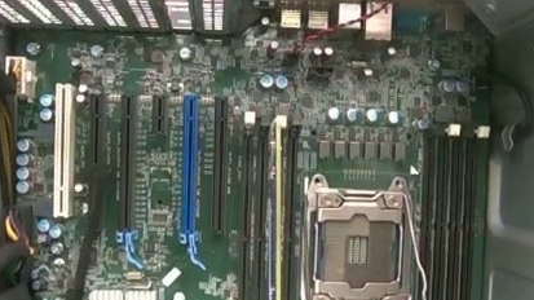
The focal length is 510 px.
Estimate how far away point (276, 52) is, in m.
0.344
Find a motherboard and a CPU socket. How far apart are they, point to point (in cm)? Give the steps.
Motherboard: at (264, 158), depth ~ 34.3 cm
CPU socket: at (353, 265), depth ~ 34.9 cm
Offset across the image ~ 9.5 cm
Depth offset = 34.9 - 34.3 = 0.6 cm
Distance = sqrt(offset across the image**2 + depth offset**2) = sqrt(9.5**2 + 0.6**2) = 9.5 cm
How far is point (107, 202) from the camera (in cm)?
34.0
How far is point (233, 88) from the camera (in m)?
0.344
